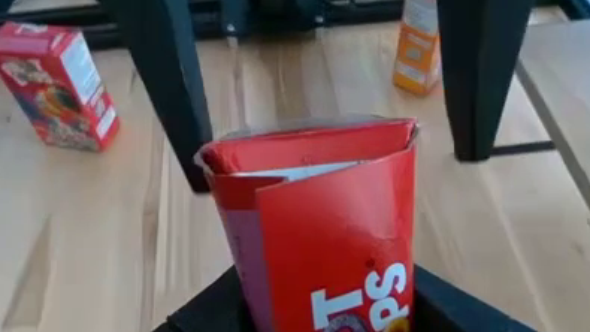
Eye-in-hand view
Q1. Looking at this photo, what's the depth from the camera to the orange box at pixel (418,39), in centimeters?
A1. That's 48 cm.

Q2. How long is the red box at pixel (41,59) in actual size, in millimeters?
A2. Best guess, 135 mm.

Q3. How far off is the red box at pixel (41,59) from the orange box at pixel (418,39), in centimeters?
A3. Looks like 35 cm.

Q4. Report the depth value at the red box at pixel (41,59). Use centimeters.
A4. About 42 cm.

